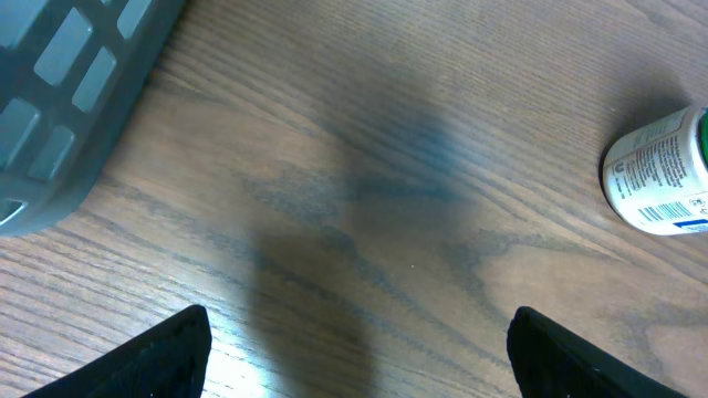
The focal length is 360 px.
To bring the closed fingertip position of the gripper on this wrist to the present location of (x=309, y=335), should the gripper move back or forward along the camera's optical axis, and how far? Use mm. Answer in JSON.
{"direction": "forward", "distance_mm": 86}

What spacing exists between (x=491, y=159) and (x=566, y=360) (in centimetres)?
16.2

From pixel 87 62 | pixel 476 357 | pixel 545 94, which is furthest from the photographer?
pixel 545 94

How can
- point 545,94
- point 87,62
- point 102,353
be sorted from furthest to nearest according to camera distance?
1. point 545,94
2. point 102,353
3. point 87,62

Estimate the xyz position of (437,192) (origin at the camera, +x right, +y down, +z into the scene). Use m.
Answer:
(0.047, -0.004, 0.207)

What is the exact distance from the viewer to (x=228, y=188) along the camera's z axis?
0.189 m

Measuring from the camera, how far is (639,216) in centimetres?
20.8

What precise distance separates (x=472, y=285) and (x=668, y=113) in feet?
0.622

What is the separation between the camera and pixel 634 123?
0.781 ft

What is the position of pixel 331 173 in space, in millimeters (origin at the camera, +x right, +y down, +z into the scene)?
(-14, -15, 199)

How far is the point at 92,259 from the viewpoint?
172 millimetres

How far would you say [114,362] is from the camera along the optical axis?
6.5cm

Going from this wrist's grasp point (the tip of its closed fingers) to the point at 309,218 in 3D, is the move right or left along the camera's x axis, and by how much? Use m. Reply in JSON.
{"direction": "left", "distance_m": 0.024}

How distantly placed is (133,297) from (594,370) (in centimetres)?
18.6

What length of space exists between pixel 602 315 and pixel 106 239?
0.896 feet

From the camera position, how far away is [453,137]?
21.5 cm

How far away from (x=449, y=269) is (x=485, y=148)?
7.6 cm

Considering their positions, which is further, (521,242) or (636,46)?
(636,46)

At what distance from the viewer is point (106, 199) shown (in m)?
0.178

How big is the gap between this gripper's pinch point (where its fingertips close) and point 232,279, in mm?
105

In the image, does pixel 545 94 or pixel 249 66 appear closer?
pixel 249 66

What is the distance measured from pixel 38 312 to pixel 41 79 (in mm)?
111

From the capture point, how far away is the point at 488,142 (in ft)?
0.716

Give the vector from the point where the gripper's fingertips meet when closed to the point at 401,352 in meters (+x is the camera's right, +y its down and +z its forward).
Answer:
(0.024, 0.046, 0.091)

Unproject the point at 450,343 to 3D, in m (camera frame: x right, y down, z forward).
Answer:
(0.051, 0.077, 0.192)

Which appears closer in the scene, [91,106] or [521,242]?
[91,106]

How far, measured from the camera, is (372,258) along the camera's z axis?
0.635 feet
